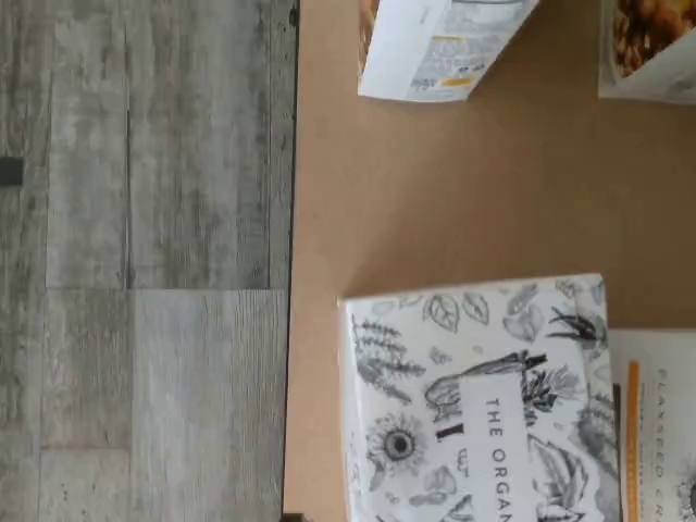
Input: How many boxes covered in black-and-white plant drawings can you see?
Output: Just one
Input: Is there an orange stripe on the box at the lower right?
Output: Yes, there is
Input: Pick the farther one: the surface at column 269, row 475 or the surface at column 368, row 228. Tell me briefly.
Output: It would be the surface at column 269, row 475.
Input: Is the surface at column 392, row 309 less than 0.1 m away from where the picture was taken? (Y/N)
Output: N
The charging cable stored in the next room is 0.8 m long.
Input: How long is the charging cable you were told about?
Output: The charging cable is 0.8 m long.
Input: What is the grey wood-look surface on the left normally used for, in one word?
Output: Walking
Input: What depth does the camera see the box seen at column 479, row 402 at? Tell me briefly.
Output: It's roughly 0.156 m from the lens.
